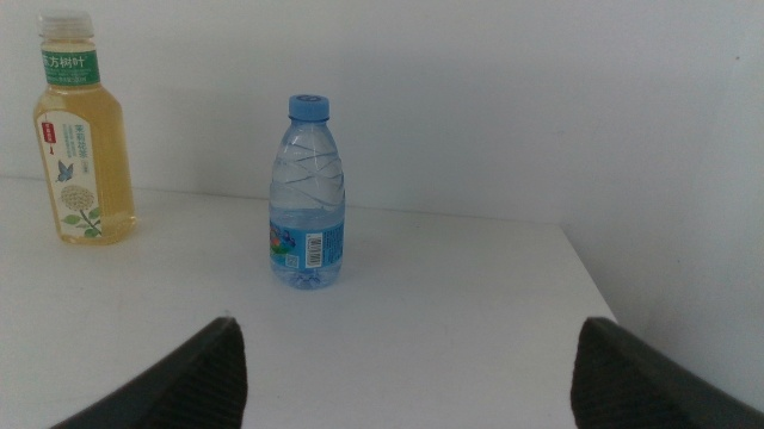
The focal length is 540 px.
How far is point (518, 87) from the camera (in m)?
0.594
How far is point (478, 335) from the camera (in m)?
0.447
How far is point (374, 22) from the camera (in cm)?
56.8
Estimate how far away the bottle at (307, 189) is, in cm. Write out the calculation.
Physical size ≈ 16.8 cm
Endpoints: (307, 95), (307, 288)
Size in the image = 288 - 95 = 193 px
Depth = focal length * physical size / size in the image = 540 * 16.8 / 193 = 47.0 cm
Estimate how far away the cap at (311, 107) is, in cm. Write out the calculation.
Physical size ≈ 3.1 cm
Endpoints: (289, 107), (328, 107)
Size in the image = 328 - 289 = 39 px
Depth = focal length * physical size / size in the image = 540 * 3.1 / 39 = 42.9 cm
